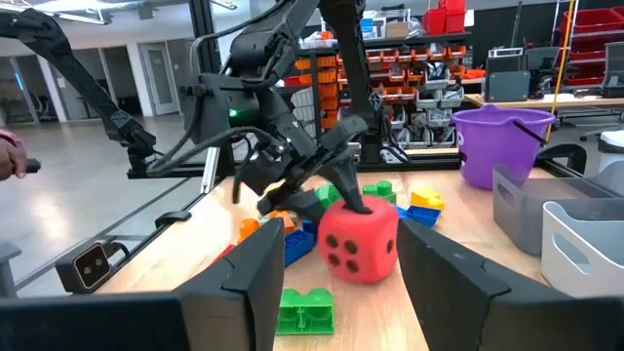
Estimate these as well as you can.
If you read the photo like a line of Hebrew text, does the white bin at (583, 243) come before or after the middle?
1: after
2: before
2: before
If the robot was trying to centre the grey bin at (521, 196), did its aim overshoot to the left?
1: no
2: yes
2: yes
